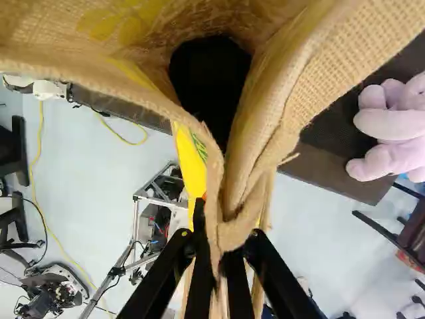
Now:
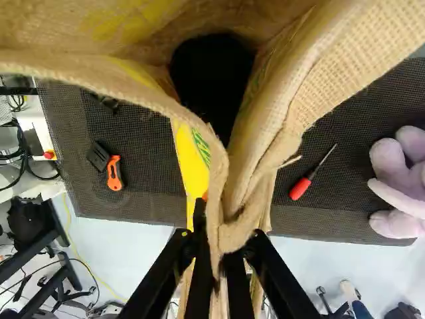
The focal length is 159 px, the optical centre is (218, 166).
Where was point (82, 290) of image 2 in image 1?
[28, 241]
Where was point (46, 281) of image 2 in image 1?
out of view
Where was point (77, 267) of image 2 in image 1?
[30, 213]
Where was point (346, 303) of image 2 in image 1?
hidden
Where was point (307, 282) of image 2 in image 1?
hidden
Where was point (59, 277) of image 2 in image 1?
[5, 220]
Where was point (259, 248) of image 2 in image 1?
on the gripper
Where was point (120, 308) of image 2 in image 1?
[66, 271]
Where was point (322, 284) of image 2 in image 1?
hidden
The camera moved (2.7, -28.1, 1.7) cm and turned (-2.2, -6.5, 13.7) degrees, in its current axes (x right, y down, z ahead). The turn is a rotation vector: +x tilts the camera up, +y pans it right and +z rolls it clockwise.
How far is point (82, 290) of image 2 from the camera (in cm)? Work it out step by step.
In image 1: (28, 241)
Lens distortion: too large to triangulate
Depth ≈ 170.2 cm
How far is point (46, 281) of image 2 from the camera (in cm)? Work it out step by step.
In image 1: out of view, so can't triangulate
Depth ≈ 147.6 cm
